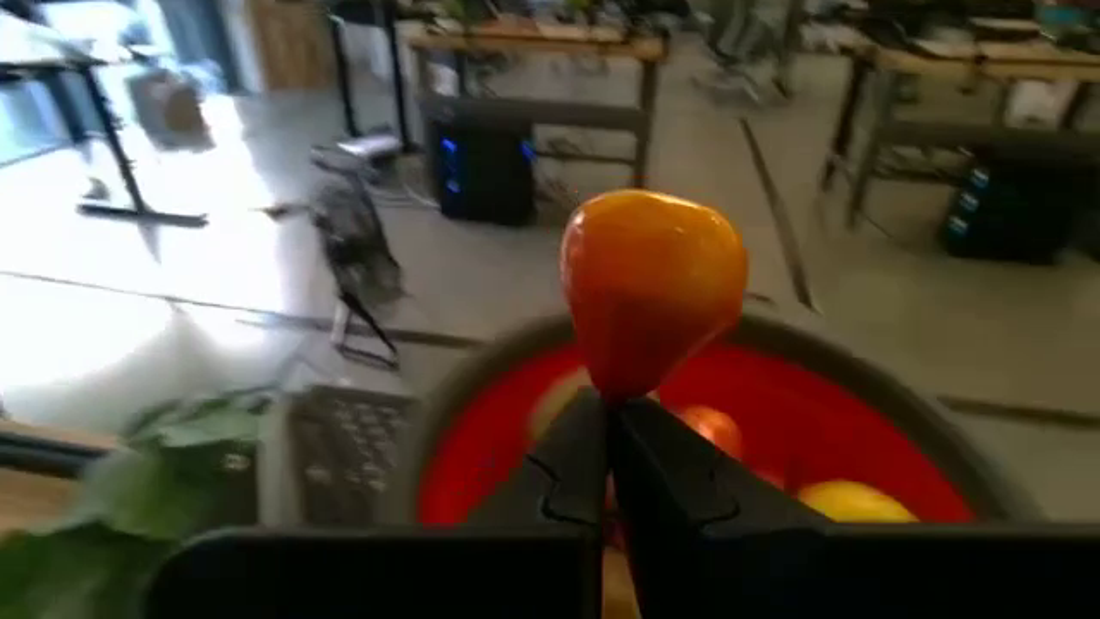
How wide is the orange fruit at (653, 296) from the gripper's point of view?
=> 3.0 centimeters wide.
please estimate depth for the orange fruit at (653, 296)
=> Looks like 8.9 centimeters.
